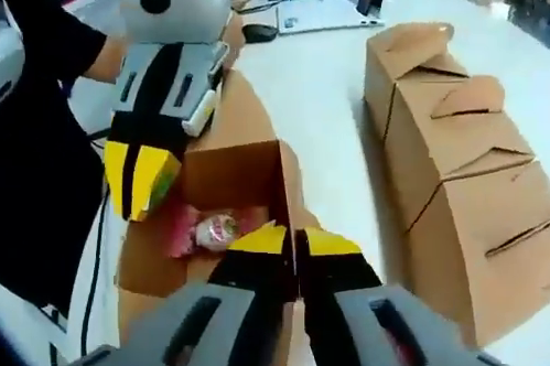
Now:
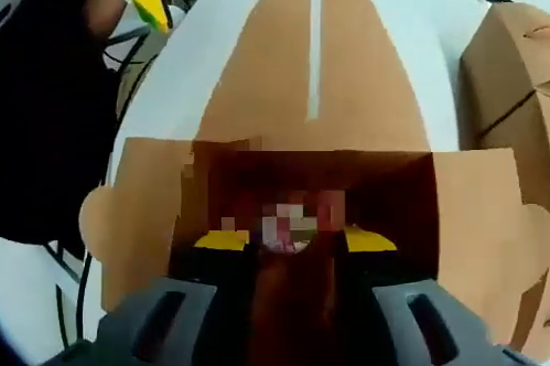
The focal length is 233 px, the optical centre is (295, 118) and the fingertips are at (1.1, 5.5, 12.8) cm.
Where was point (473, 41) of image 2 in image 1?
[365, 77]
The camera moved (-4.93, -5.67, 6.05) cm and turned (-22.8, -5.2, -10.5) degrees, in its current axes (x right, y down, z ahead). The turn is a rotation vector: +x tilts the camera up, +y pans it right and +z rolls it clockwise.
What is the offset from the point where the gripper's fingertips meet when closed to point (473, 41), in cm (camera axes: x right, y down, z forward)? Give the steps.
Same point in image 1: (365, 77)
Lens distortion: too large to triangulate
Depth by eye ≈ 17.1 cm
Right of the camera ≈ 17.6 cm
Down from the camera ≈ -7.6 cm
Offset = (right, down, depth) − fingertips = (17.6, -7.6, 17.1) − (1.1, 5.5, 12.8) = (16.5, -13.1, 4.3) cm
Would closing now pinch that exact spot? no
